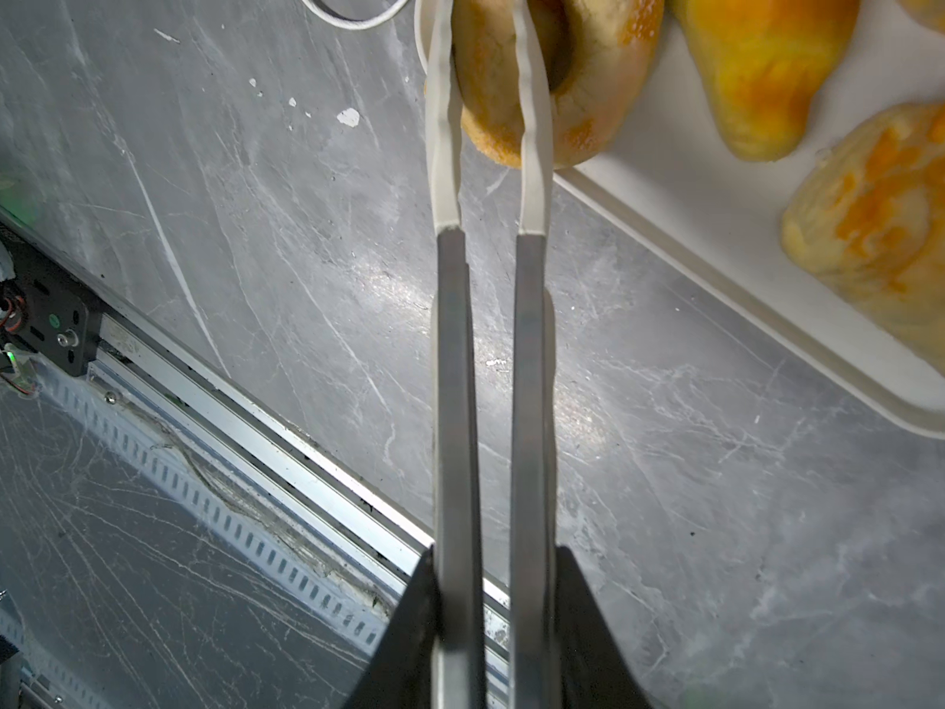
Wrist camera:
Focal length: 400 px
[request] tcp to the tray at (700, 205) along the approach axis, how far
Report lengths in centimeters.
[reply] About 12cm, forward only.
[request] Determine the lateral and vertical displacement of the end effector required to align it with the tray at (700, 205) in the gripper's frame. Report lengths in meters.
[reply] Move 0.10m right and 0.06m up.
